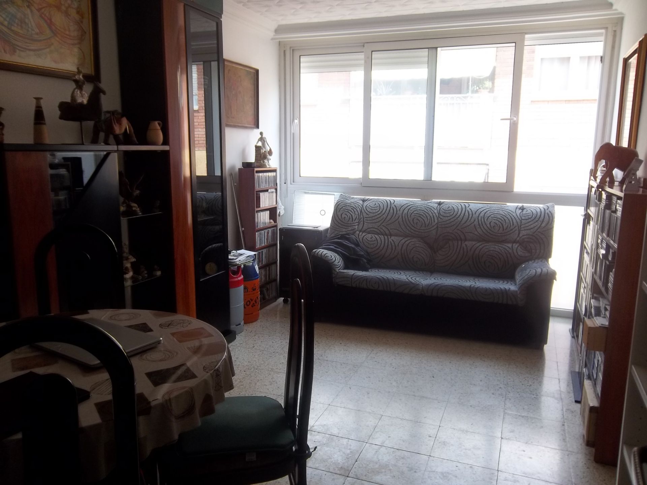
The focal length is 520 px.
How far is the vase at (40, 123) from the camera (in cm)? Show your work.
Opposite edges: (39, 97), (40, 144)
True size ≈ 21.6 cm
Size in the image = √((40 - 39)² + (144 - 97)²) = 47 px
Depth = focal length × true size / size in the image = 520 × 21.6 / 47 = 239.0 cm
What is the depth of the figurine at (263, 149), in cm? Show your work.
Opposite edges: (262, 131), (261, 167)
True size ≈ 31.8 cm
Size in the image = √((262 - 261)² + (167 - 131)²) = 36 px
Depth = focal length × true size / size in the image = 520 × 31.8 / 36 = 459.3 cm
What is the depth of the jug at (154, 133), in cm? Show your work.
Opposite edges: (154, 120), (154, 145)
True size ≈ 14.2 cm
Size in the image = 145 - 120 = 25 px
Depth = focal length × true size / size in the image = 520 × 14.2 / 25 = 295.4 cm
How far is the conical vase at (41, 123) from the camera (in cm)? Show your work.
Opposite edges: (40, 97), (40, 143)
True size ≈ 21.4 cm
Size in the image = 143 - 97 = 46 px
Depth = focal length × true size / size in the image = 520 × 21.4 / 46 = 241.9 cm
